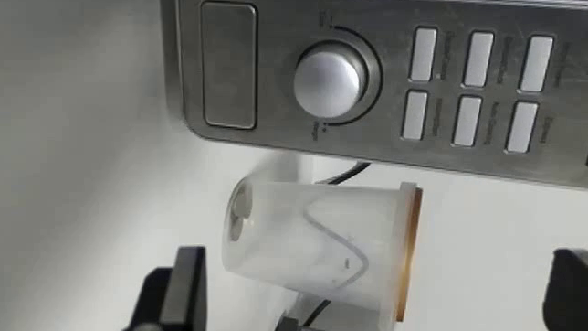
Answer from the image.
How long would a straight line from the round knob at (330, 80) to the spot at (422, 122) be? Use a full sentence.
The round knob at (330, 80) and the spot at (422, 122) sit about 0.042 m from each other.
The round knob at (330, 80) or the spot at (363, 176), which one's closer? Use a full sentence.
Of the spot at (363, 176) and the round knob at (330, 80), the camera is closer to the round knob at (330, 80).
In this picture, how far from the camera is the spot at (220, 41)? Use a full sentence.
Seen from the camera, the spot at (220, 41) lies at a depth of 0.292 m.
